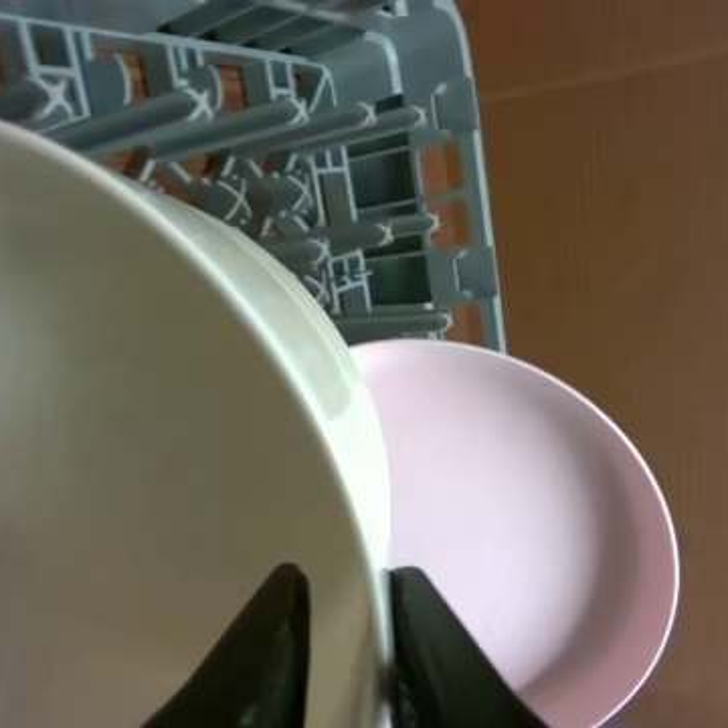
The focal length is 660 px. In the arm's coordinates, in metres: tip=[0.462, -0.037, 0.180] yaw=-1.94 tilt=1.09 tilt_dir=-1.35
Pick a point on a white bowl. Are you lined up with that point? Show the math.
White bowl: pixel (41, 433)
Going straight down, the gripper lands at: (43, 546)
Error right in the image ≈ -0.001 m
Error up in the image ≈ 0.023 m
Image right, in the arm's axes = (cos(yaw), sin(yaw)) = (cos(-1.94), sin(-1.94)) = (-0.361, -0.933)
Image up, in the arm's axes = (-sin(yaw), cos(yaw)) = (0.933, -0.361)
Move = error right × image right + error up × image up = -0.001 × (-0.361, -0.933) + 0.023 × (0.933, -0.361) = (0.022, -0.007) m
Goal = tip + move = (0.462, -0.037) + (0.022, -0.007) = (0.484, -0.044) m
Distance to move = √(0.022² + (-0.007)²) = 0.023 m
Lined up (within 0.02 m)? 0.023 ≥ 0.02, so no
